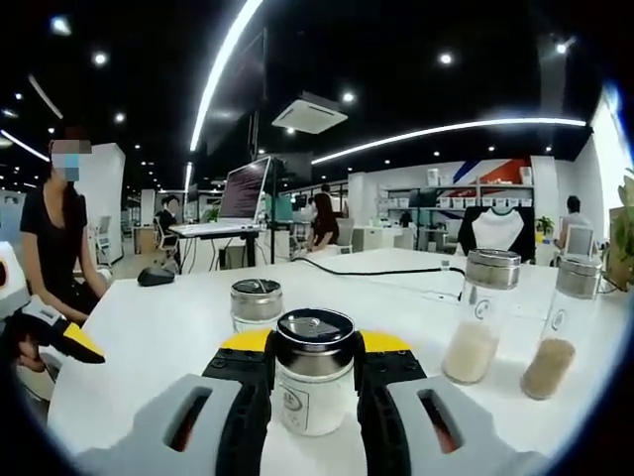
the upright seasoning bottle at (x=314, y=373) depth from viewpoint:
0.1 metres
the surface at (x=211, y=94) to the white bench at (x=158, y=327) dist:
2.8 metres
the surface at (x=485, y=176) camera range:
3.4 metres
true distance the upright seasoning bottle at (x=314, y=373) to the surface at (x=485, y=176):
5.3 metres
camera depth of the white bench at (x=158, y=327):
0.2 metres
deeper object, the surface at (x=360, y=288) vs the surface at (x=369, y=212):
the surface at (x=369, y=212)
